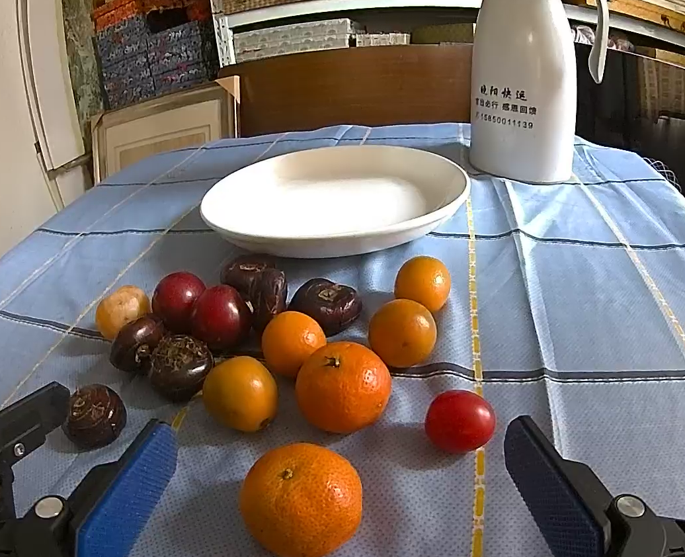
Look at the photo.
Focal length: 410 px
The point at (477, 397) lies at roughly 0.172 m from the camera.
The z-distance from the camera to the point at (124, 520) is 0.070 m.
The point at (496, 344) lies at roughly 0.232 m from the camera.
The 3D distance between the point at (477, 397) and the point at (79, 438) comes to 0.208 m.
